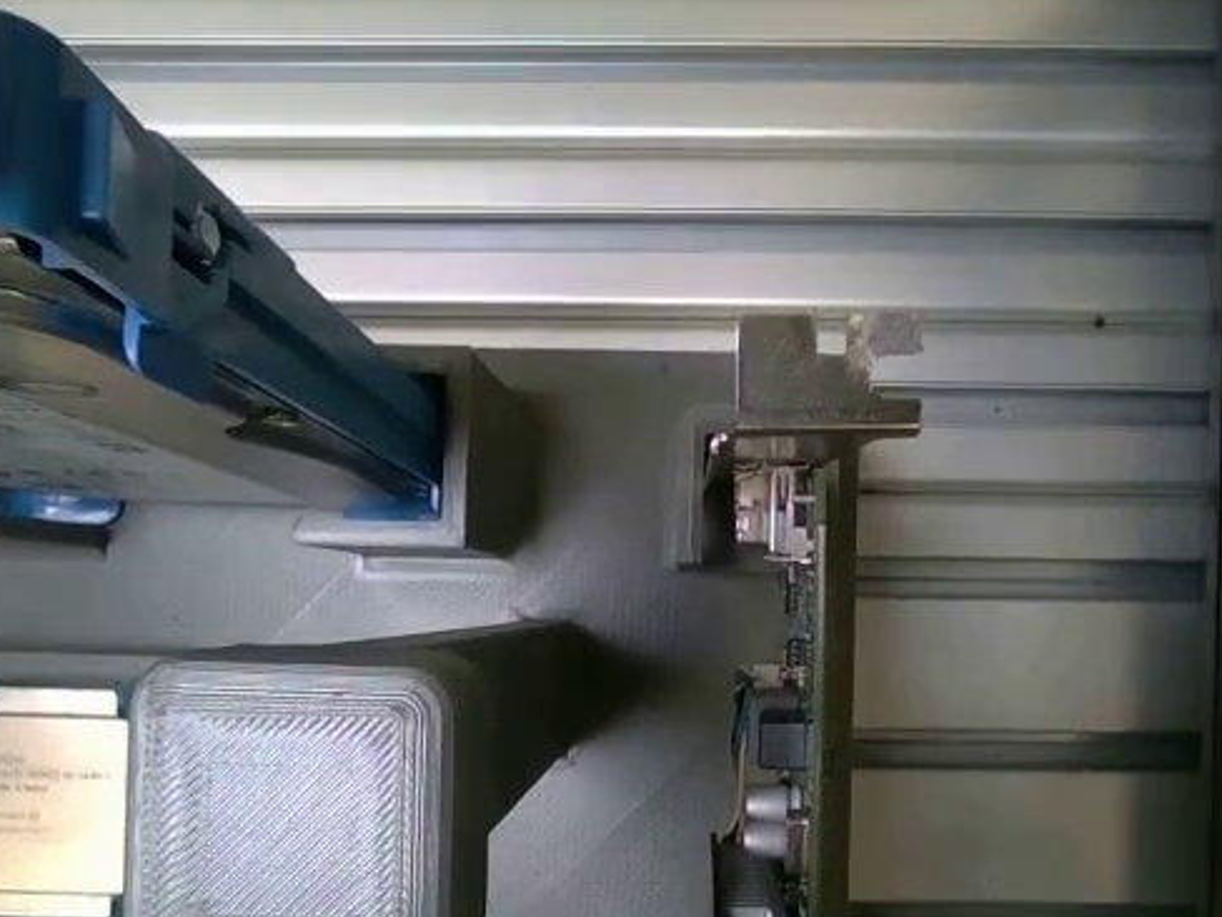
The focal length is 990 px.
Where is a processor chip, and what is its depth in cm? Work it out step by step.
Position in the image: (36, 805)
Edges: (36, 715), (36, 895)
Apparent span = 895 - 715 = 180 px
Real span: about 3.9 cm
Depth = focal length * real span / apparent span = 990 * 3.9 / 180 = 21.4 cm
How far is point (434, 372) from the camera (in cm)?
18.5
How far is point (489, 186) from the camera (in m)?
0.231
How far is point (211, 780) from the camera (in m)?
0.082
